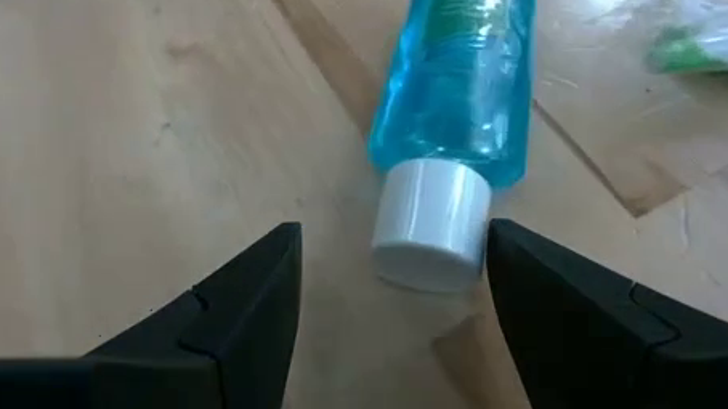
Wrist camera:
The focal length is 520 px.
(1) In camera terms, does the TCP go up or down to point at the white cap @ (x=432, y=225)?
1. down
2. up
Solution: 2. up
